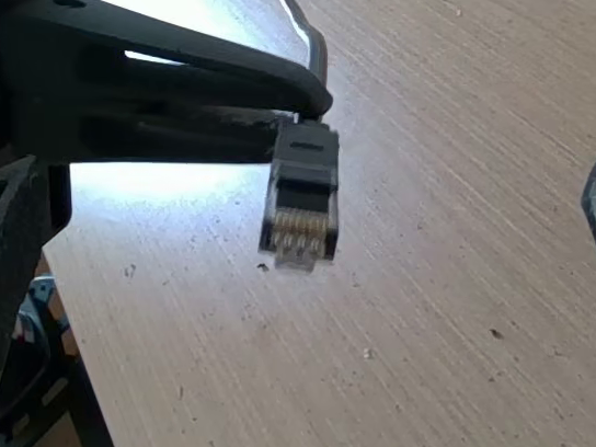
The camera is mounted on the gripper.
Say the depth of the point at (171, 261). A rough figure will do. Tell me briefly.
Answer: It's 0.47 meters away.
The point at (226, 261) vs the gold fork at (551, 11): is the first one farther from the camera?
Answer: I can't answer that: there isn't a gold fork in the photo.
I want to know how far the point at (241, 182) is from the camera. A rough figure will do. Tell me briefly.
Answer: The depth is 0.45 meters.
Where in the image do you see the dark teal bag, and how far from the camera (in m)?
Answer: I'd need a view that shows the dark teal bag, and this one doesn't.
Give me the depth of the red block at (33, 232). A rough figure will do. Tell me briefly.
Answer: I can't see the red block here.
